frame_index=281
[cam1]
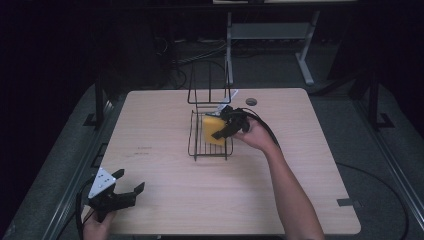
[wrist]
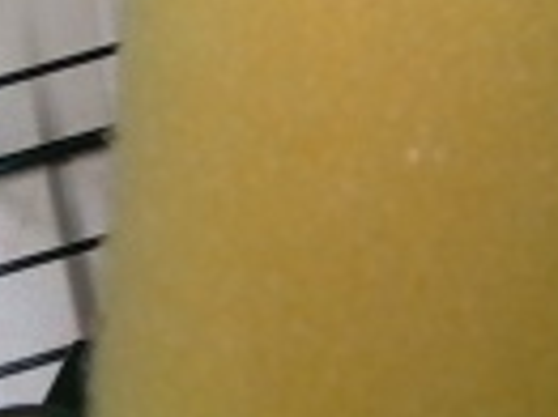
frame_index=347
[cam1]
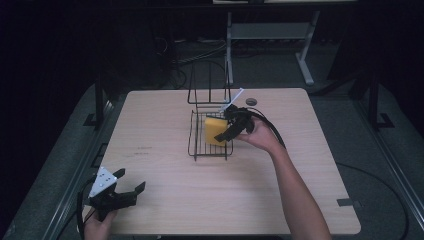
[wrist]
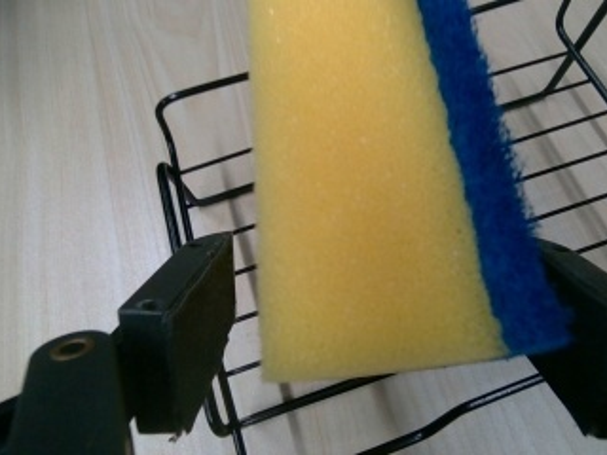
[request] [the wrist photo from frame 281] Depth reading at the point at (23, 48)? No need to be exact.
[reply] ~0.21 metres.
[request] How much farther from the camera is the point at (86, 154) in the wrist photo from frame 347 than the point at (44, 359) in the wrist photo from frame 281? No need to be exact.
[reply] 0.05 metres.
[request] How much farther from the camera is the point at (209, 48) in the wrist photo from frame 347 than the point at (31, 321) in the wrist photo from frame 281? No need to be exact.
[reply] 0.07 metres.
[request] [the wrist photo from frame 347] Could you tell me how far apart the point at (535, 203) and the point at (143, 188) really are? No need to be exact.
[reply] ~0.20 metres.
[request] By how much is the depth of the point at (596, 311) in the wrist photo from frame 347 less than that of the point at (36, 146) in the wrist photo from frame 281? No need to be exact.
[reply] 0.13 metres.
